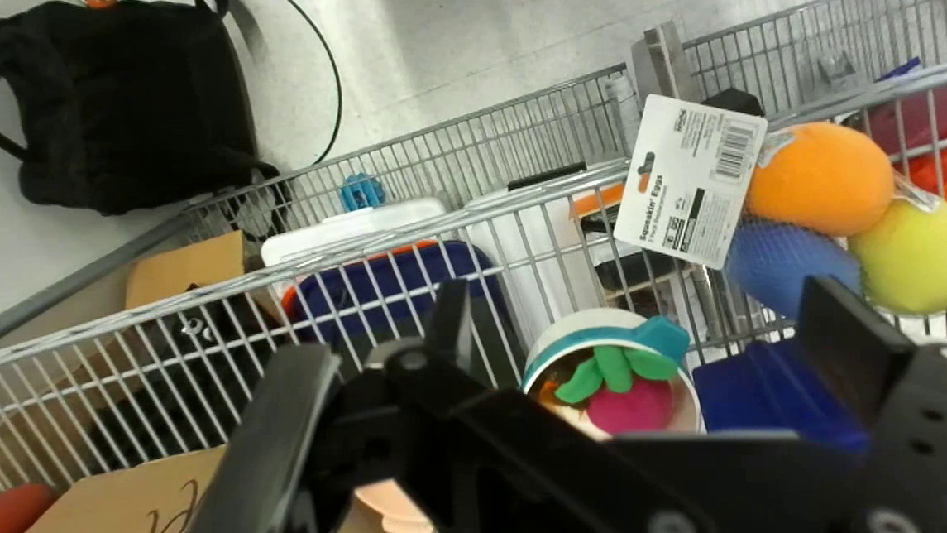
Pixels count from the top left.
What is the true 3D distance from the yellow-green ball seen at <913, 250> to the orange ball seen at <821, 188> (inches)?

About 2.7 inches, straight-line.

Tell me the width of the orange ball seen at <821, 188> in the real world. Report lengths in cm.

I'd estimate 7.8 centimeters.

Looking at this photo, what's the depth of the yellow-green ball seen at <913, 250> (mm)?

That's 364 millimeters.

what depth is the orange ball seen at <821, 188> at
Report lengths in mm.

Depth: 357 millimeters.

